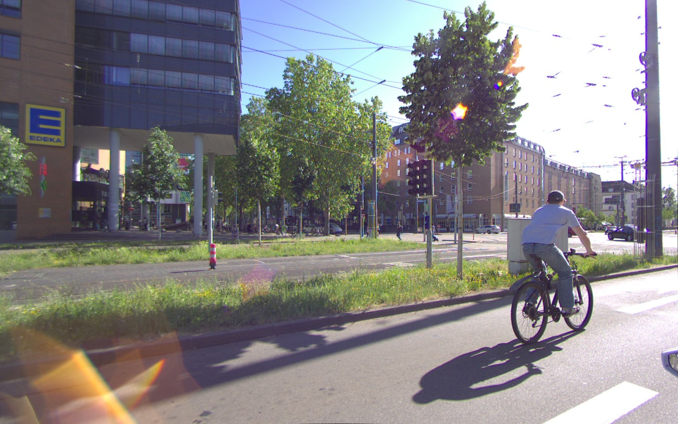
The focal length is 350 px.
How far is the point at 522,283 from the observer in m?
4.23

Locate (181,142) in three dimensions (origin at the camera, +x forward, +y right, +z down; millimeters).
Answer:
(39575, -18235, -7835)

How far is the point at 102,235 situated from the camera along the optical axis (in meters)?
29.4

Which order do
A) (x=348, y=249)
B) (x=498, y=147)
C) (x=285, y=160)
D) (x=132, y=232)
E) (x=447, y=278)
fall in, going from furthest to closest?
(x=285, y=160)
(x=132, y=232)
(x=348, y=249)
(x=447, y=278)
(x=498, y=147)

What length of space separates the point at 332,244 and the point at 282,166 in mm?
18097

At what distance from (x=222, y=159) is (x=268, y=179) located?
41.9 metres

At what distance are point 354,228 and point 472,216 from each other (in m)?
28.9

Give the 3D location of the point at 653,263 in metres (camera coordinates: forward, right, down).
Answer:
(11.06, 9.91, 1.48)

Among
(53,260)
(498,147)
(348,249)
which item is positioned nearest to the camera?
(498,147)

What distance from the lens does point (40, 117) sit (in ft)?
91.1

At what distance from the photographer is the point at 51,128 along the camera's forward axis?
92.2 feet

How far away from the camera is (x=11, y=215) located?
3055 centimetres

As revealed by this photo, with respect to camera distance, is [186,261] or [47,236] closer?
[186,261]

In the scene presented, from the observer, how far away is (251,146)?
19.0 metres

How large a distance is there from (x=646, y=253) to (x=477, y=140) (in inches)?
381

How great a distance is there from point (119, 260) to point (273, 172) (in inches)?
343

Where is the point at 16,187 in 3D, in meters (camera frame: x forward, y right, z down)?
(22.51, -21.05, -1.70)

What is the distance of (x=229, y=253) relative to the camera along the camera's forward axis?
15.9m

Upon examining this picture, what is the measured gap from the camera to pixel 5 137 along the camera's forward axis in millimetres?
12881

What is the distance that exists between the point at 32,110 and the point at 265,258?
26967mm

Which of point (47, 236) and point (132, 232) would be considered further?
point (132, 232)

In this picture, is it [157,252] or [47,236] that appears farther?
[47,236]

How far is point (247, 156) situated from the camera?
18617 mm
